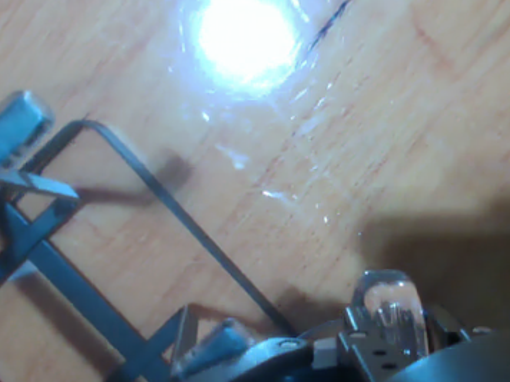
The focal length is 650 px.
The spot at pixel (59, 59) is 0 cm above the table.
